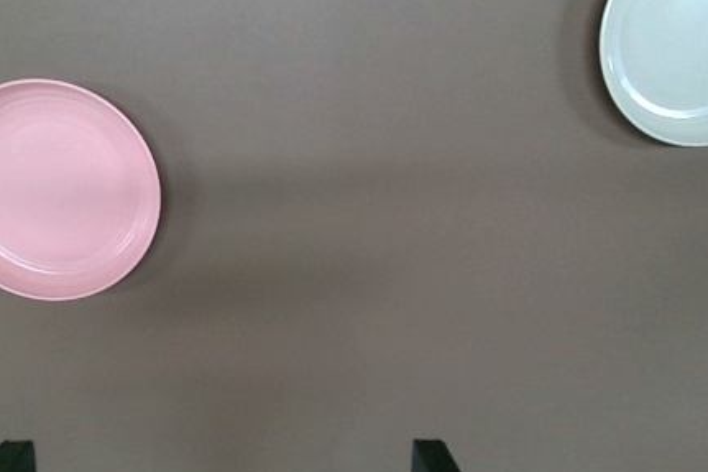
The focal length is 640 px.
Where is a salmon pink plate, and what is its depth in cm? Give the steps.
Position in the image: (45, 189)
Edge pixels: (45, 79), (45, 300)
Size in the image = 300 - 79 = 221 px
Physical size ≈ 19.7 cm
Distance from the camera = focal length · physical size / size in the image = 640 · 19.7 / 221 = 57.0 cm
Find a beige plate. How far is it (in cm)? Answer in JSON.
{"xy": [700, 23], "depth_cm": 54.5}
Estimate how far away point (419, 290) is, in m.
0.609
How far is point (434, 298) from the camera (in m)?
0.611
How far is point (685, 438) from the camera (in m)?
0.660
